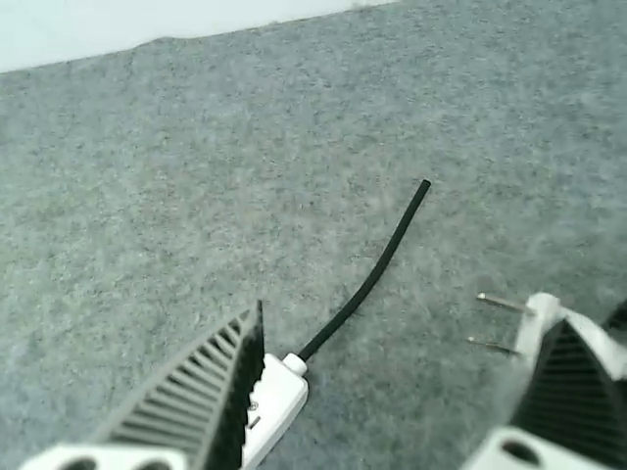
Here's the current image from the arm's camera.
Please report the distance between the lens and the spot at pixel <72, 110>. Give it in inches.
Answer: 14.5 in
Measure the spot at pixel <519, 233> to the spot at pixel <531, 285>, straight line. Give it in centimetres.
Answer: 3.3 cm
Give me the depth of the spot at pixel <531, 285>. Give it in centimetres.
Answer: 23.3 cm
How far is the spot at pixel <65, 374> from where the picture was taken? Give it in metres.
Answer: 0.241 m
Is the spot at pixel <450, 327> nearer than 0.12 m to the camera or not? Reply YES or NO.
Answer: NO
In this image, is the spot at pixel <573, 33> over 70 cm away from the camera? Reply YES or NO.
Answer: NO
